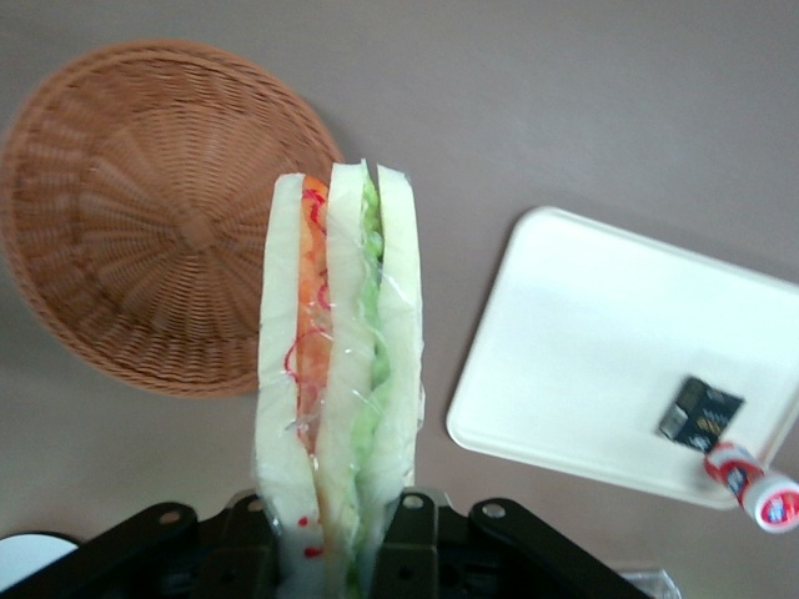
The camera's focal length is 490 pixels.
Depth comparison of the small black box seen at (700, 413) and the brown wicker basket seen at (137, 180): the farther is the small black box.
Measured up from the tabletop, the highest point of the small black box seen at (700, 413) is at 2.5cm.
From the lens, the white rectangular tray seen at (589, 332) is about 49.9cm away.
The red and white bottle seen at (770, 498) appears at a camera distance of 49.0cm.
